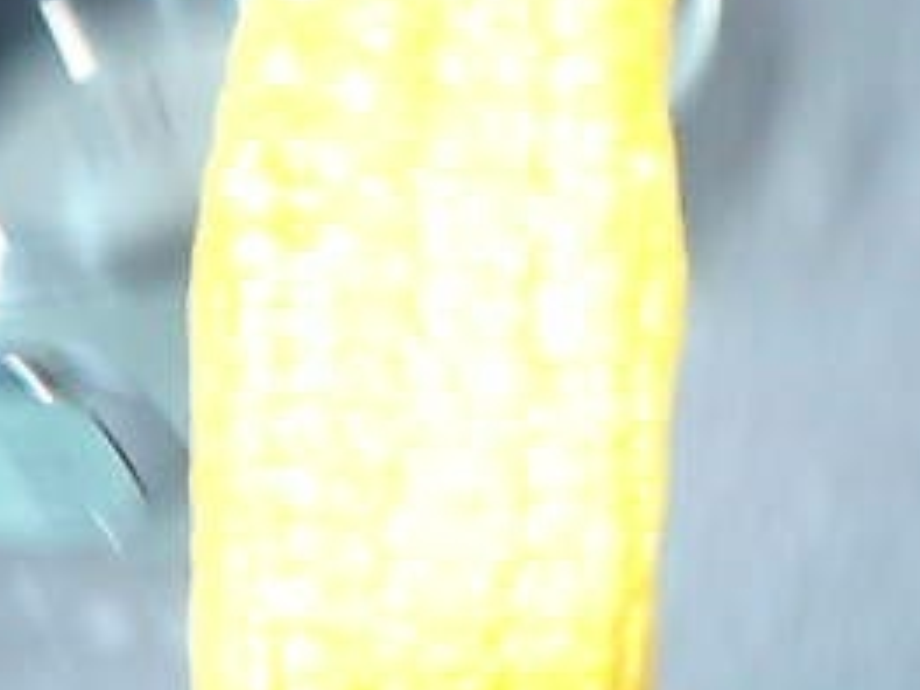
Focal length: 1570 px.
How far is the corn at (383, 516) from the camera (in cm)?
12.2
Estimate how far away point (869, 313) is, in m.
0.45
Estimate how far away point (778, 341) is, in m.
0.44
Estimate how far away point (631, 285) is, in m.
0.12
